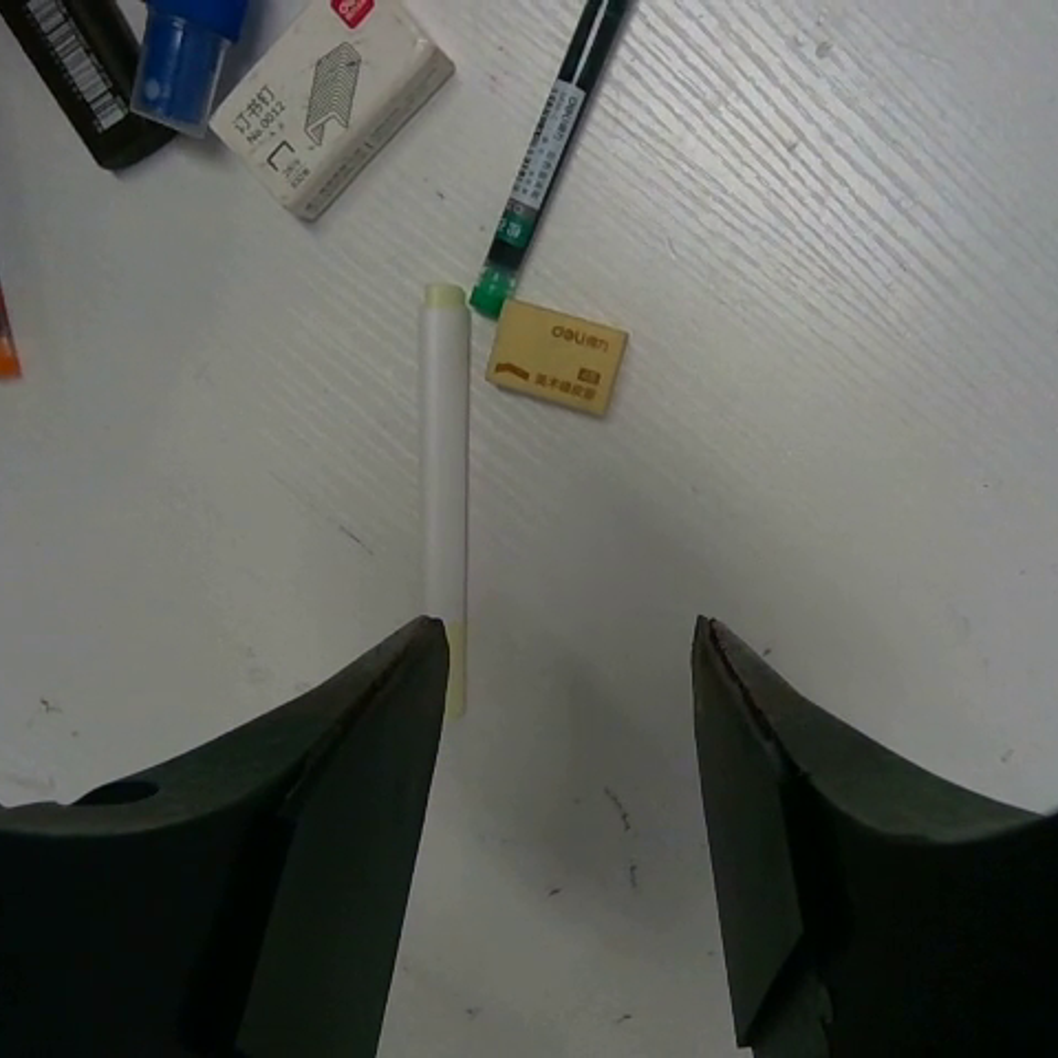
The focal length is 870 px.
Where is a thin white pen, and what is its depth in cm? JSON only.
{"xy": [444, 497], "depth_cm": 24.2}
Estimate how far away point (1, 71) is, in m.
0.228
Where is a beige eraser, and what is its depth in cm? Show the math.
Position in the image: (556, 360)
Edges: (495, 339), (615, 375)
Size in pixels = √((615 − 495)² + (375 − 339)²) = 125 px
Actual size ≈ 3.2 cm
Depth = focal length × actual size / size in pixels = 870 × 3.2 / 125 = 22.3 cm
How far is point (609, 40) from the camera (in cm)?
20.7
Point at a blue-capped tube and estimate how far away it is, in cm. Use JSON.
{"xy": [188, 54], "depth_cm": 20.7}
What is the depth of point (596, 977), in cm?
27.8
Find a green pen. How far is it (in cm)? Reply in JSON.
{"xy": [554, 144], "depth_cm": 21.3}
